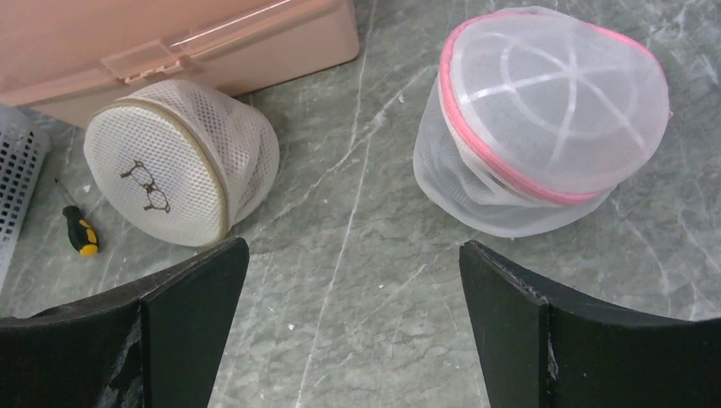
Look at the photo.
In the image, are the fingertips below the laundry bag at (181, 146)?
Yes.
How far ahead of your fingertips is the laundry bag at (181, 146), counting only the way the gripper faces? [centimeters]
16.0 centimeters in the pointing direction.
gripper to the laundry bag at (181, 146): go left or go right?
Left, that's it.
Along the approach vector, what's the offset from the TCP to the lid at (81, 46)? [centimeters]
It's 26.2 centimeters.
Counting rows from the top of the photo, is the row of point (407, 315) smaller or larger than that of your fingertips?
The row number is larger for point (407, 315).
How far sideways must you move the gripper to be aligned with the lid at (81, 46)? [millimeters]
From here, 274 millimeters left.
